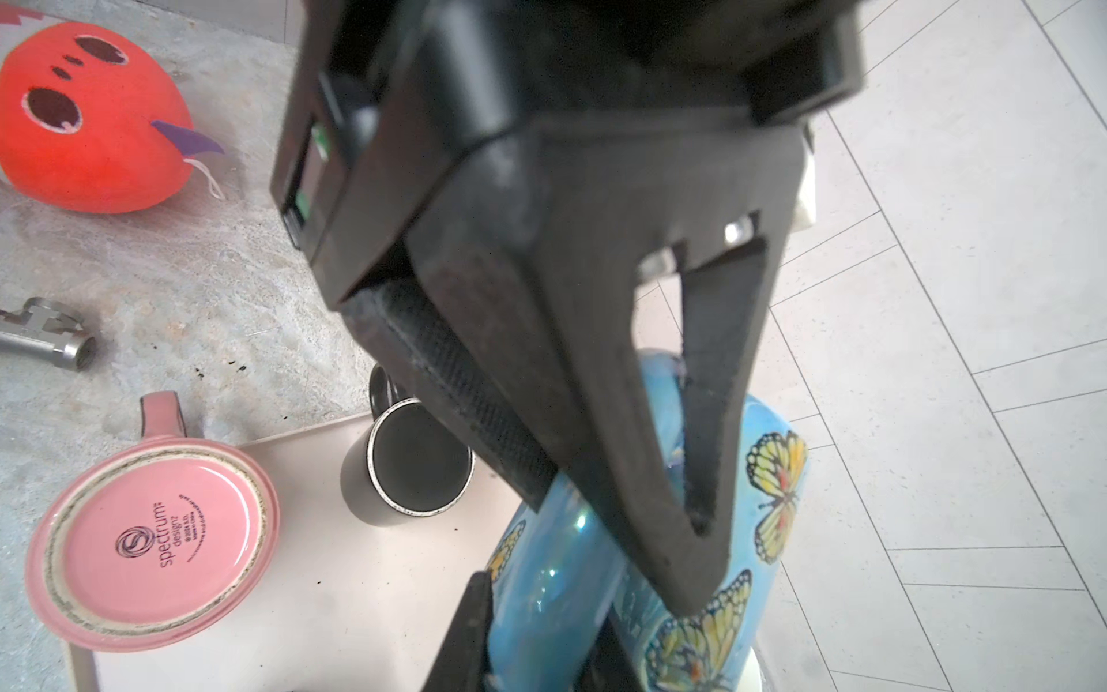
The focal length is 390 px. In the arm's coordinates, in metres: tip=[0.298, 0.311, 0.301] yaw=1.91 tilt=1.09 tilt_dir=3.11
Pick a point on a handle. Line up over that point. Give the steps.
Handle: pixel (163, 421)
Spot straight below the gripper: (528, 596)
Offset right in the image ≈ -0.113 m
Offset up in the image ≈ 0.083 m
Image right, in the arm's axes = (cos(yaw), sin(yaw)) = (cos(1.91), sin(1.91)) = (-0.333, 0.943)
Image up, in the arm's axes = (-sin(yaw), cos(yaw)) = (-0.943, -0.333)
Move = offset right × image right + offset up × image up = -0.113 × (-0.333, 0.943) + 0.083 × (-0.943, -0.333) = (-0.041, -0.134) m
Goal = tip + move = (0.298, 0.311) + (-0.041, -0.134) = (0.257, 0.177) m
Length of the move = √((-0.041)² + (-0.134)²) = 0.140 m
Lined up to begin with (within 0.02 m)? 0.140 ≥ 0.02, so no
